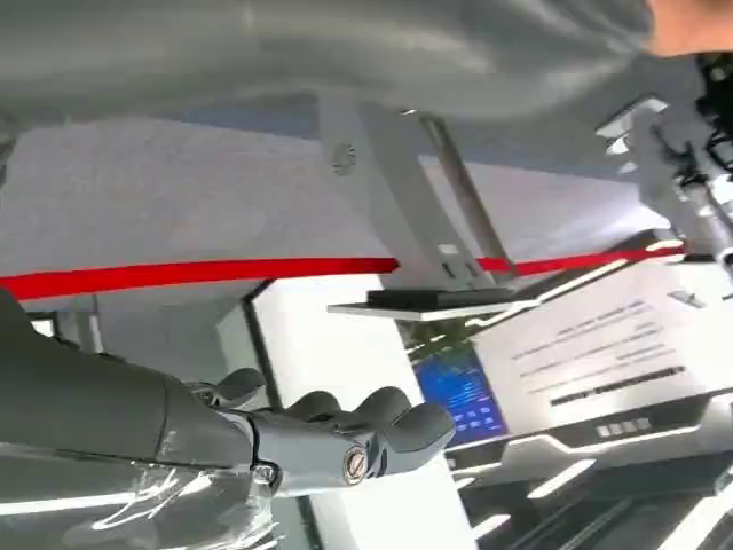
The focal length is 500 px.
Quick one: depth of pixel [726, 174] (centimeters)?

I'd say 164.0 centimeters.

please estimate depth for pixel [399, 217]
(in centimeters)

Maybe 126.6 centimeters.

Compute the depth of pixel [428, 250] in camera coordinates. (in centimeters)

It's 123.4 centimeters away.

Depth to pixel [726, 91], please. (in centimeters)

Around 166.2 centimeters.

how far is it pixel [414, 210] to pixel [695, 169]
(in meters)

Looks like 1.046 meters.

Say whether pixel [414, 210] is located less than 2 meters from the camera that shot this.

yes

